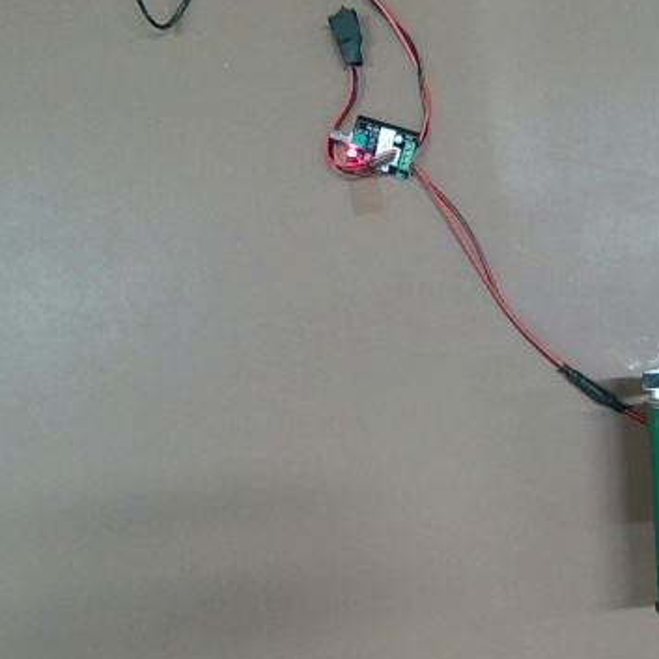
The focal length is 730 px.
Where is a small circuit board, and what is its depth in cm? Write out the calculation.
Pixel: (370, 137)
Edge pixels: (350, 138), (412, 156)
Span in pixels = √((412 − 350)² + (156 − 138)²) = 65 px
Actual span ≈ 4.9 cm
Distance = focal length × actual span ÷ span in pixels = 730 × 4.9 ÷ 65 = 55.0 cm
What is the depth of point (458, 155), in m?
0.548
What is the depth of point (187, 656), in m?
0.610
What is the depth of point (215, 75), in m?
0.543
